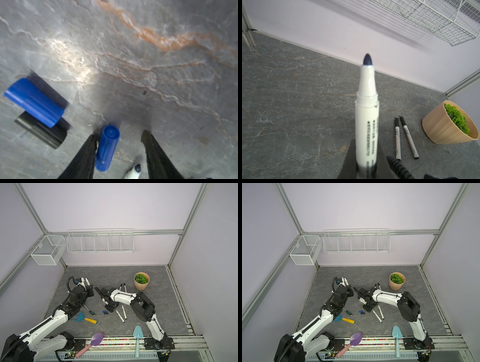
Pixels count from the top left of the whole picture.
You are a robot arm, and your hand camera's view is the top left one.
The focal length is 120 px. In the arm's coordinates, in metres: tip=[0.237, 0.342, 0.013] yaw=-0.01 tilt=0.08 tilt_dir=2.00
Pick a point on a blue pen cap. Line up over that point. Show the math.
Blue pen cap: at (107, 151)
Where the gripper would land: (119, 138)
Error right in the picture ≈ -0.008 m
Error up in the picture ≈ 0.002 m
Picture right, in the arm's axes = (cos(yaw), sin(yaw)) = (cos(-0.01), sin(-0.01)) = (1.000, -0.010)
Picture up, in the arm's axes = (-sin(yaw), cos(yaw)) = (0.010, 1.000)
Move = error right * picture right + error up * picture up = -0.008 * (1.000, -0.010) + 0.002 * (0.010, 1.000) = (-0.008, 0.002) m
Goal = tip + move = (0.237, 0.342) + (-0.008, 0.002) = (0.229, 0.344) m
Distance to move = sqrt((-0.008)^2 + 0.002^2) = 0.008 m
Lined up before the move (within 0.02 m)? 0.008 < 0.02, so yes
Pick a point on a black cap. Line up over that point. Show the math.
Black cap: at (41, 129)
Where the gripper would land: (119, 138)
Error right in the picture ≈ -0.053 m
Error up in the picture ≈ 0.019 m
Picture right, in the arm's axes = (cos(yaw), sin(yaw)) = (cos(-0.01), sin(-0.01)) = (1.000, -0.010)
Picture up, in the arm's axes = (-sin(yaw), cos(yaw)) = (0.010, 1.000)
Move = error right * picture right + error up * picture up = -0.053 * (1.000, -0.010) + 0.019 * (0.010, 1.000) = (-0.053, 0.020) m
Goal = tip + move = (0.237, 0.342) + (-0.053, 0.020) = (0.184, 0.362) m
Distance to move = sqrt((-0.053)^2 + 0.020^2) = 0.057 m
Lined up before the move (within 0.02 m)? 0.057 >= 0.02, so no
